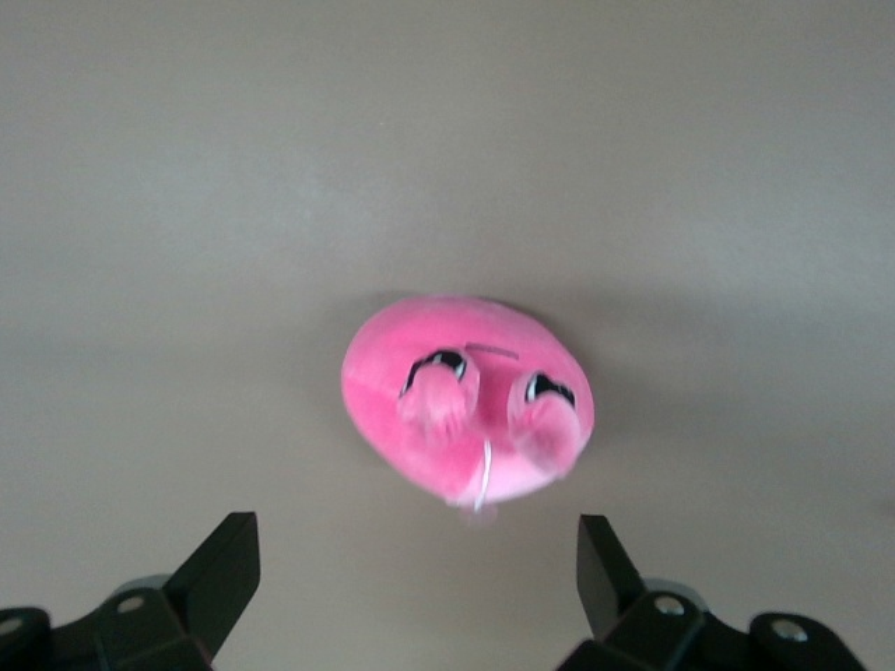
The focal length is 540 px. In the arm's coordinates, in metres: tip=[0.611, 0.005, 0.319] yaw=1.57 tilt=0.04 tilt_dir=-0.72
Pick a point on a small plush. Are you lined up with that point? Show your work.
Small plush: pixel (462, 390)
Going straight down, the gripper lands at: (439, 426)
Offset right in the image: about 0.013 m
Offset up in the image: about 0.018 m
Image right, in the arm's axes = (cos(yaw), sin(yaw)) = (cos(1.57), sin(1.57)) = (0.001, 1.000)
Image up, in the arm's axes = (-sin(yaw), cos(yaw)) = (-1.000, 0.001)
Move = offset right * image right + offset up * image up = 0.013 * (0.001, 1.000) + 0.018 * (-1.000, 0.001) = (-0.018, 0.013) m
Target = tip + move = (0.611, 0.005) + (-0.018, 0.013) = (0.593, 0.018) m
Distance to move = sqrt((-0.018)^2 + 0.013^2) = 0.022 m
Lined up (within 0.02 m)? 0.022 >= 0.02, so no
